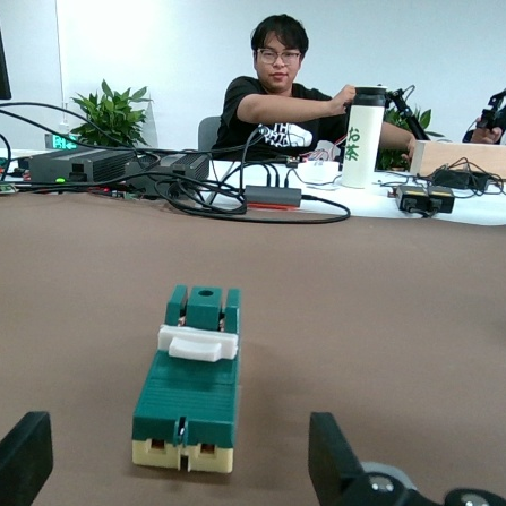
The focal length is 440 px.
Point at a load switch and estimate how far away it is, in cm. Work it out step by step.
Pixel: (187, 392)
Endpoints: (148, 375), (238, 381)
Size in the image = √((238 - 148)² + (381 - 375)²) = 90 px
Real size ≈ 4.3 cm
Distance = focal length × real size / size in the image = 440 × 4.3 / 90 = 21.0 cm
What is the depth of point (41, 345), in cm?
28.7
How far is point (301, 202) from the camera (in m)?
0.760
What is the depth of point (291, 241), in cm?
53.4
